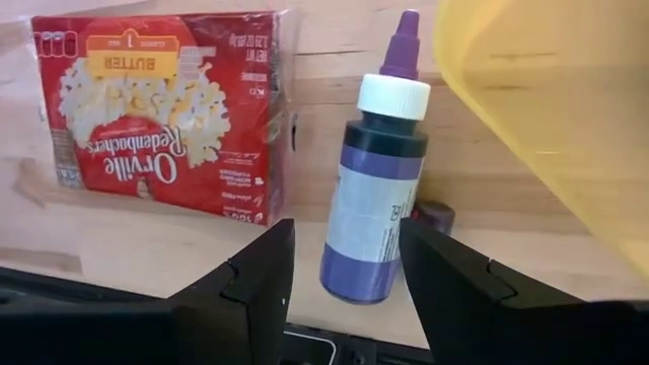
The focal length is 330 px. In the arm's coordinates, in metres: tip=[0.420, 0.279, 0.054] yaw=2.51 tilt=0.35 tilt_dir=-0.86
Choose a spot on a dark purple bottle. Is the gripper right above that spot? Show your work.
Dark purple bottle: pixel (372, 207)
Where the gripper would land: (372, 212)
Error right in the picture: about 0.000 m
Error up in the picture: about 0.003 m
Picture right, in the arm's axes = (cos(yaw), sin(yaw)) = (cos(2.51), sin(2.51)) = (-0.807, 0.590)
Picture up, in the arm's axes = (-sin(yaw), cos(yaw)) = (-0.590, -0.807)
Move = error right * picture right + error up * picture up = 0.000 * (-0.807, 0.590) + 0.003 * (-0.590, -0.807) = (-0.002, -0.002) m
Target = tip + move = (0.420, 0.279) + (-0.002, -0.002) = (0.418, 0.277) m
Distance to move = sqrt((-0.002)^2 + (-0.002)^2) = 0.003 m
Lined up (within 0.02 m)? 0.003 < 0.02, so yes
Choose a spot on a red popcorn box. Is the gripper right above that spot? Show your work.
Red popcorn box: pixel (163, 114)
Where the gripper would land: (372, 212)
Error right in the picture: about -0.110 m
Error up in the picture: about 0.036 m
Picture right, in the arm's axes = (cos(yaw), sin(yaw)) = (cos(2.51), sin(2.51)) = (-0.807, 0.590)
Picture up, in the arm's axes = (-sin(yaw), cos(yaw)) = (-0.590, -0.807)
Move = error right * picture right + error up * picture up = -0.110 * (-0.807, 0.590) + 0.036 * (-0.590, -0.807) = (0.068, -0.094) m
Target = tip + move = (0.420, 0.279) + (0.068, -0.094) = (0.488, 0.185) m
Distance to move = sqrt(0.068^2 + (-0.094)^2) = 0.116 m
Lined up (within 0.02 m)? 0.116 >= 0.02, so no
